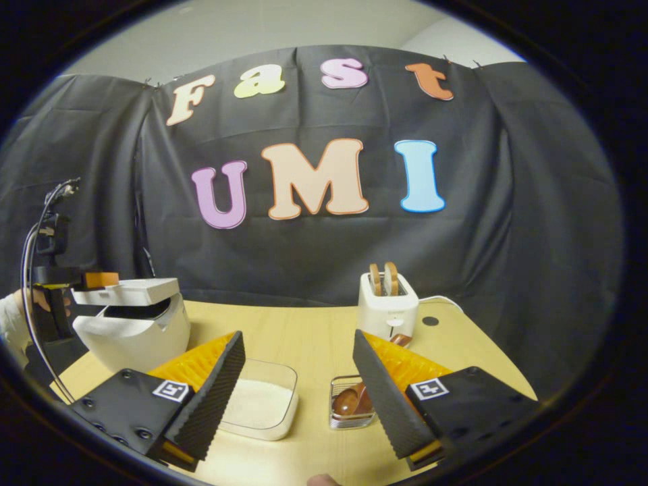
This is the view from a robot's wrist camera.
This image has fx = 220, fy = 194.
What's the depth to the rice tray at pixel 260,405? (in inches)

The estimated depth of the rice tray at pixel 260,405 from the camera is 10.8 inches.

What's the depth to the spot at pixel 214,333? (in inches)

The estimated depth of the spot at pixel 214,333 from the camera is 20.7 inches.

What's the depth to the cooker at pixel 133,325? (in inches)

The estimated depth of the cooker at pixel 133,325 from the camera is 9.6 inches.

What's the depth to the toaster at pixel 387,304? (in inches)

The estimated depth of the toaster at pixel 387,304 from the camera is 17.1 inches.

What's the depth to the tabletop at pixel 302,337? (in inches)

The estimated depth of the tabletop at pixel 302,337 from the camera is 21.4 inches.

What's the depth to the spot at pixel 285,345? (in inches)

The estimated depth of the spot at pixel 285,345 from the camera is 19.8 inches.

